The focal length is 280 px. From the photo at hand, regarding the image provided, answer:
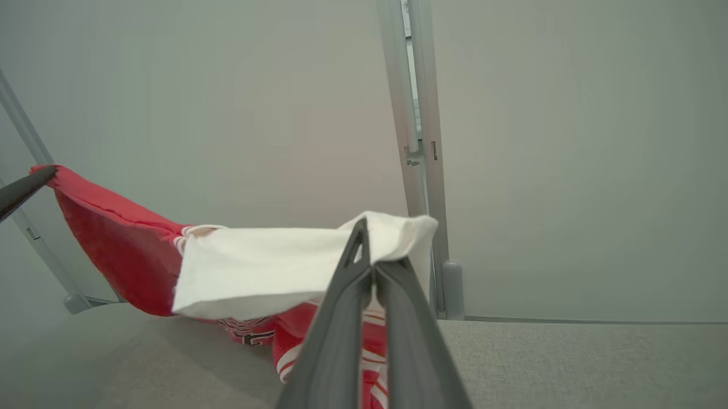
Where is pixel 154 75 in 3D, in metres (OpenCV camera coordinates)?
(-0.342, -0.211, 0.447)

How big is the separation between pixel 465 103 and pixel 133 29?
517mm

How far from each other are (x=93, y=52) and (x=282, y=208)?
1.361 feet

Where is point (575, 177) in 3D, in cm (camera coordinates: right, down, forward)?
(29.2, -3.6, 37.7)

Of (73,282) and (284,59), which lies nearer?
(284,59)

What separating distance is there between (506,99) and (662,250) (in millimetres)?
345

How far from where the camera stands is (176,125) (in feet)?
1.588

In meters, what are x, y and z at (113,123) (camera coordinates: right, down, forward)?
(-0.470, -0.151, 0.509)

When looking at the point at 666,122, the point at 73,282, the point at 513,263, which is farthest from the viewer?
the point at 73,282

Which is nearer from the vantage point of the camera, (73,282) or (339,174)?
(339,174)

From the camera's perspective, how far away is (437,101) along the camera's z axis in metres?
0.370

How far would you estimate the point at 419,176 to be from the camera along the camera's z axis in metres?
0.422

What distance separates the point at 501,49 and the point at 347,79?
19.7 centimetres

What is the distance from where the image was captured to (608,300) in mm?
451

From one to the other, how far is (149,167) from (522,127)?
65.4 centimetres

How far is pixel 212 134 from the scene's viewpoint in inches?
18.72

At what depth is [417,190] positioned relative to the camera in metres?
0.433

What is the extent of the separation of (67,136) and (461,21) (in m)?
0.764

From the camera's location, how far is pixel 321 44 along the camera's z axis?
14.66 inches

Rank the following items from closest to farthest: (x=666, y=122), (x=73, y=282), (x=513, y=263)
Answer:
1. (x=666, y=122)
2. (x=513, y=263)
3. (x=73, y=282)

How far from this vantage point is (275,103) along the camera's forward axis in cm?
42.5

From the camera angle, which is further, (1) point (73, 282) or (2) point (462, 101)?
(1) point (73, 282)

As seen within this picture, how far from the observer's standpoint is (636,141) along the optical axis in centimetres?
33.7
